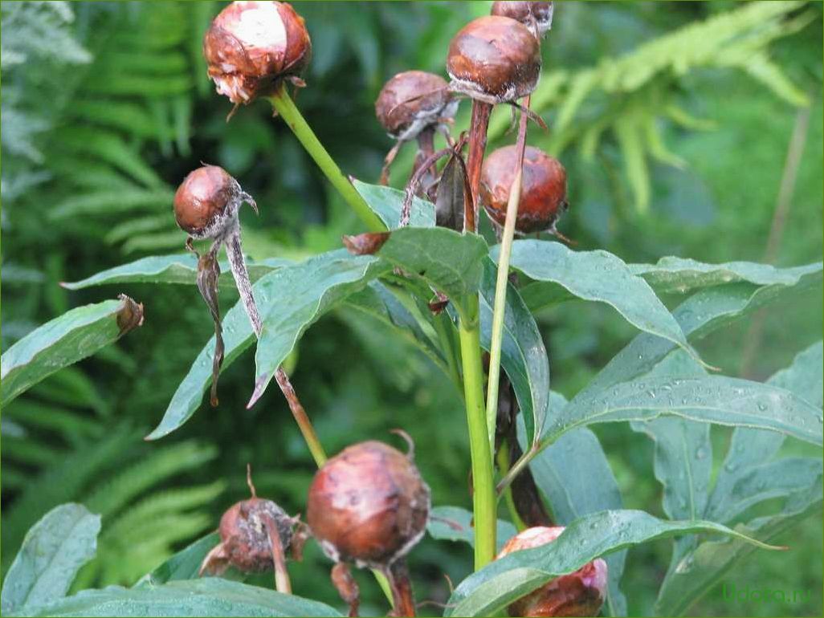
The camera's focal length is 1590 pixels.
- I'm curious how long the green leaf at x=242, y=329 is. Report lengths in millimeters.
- 83 mm end to end.
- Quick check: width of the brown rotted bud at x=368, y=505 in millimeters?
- It measures about 31 mm.
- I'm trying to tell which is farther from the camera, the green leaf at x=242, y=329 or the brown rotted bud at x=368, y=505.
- The green leaf is the more distant one.
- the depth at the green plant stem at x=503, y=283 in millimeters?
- Looks like 459 mm.
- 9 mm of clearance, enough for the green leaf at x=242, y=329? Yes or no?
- No.
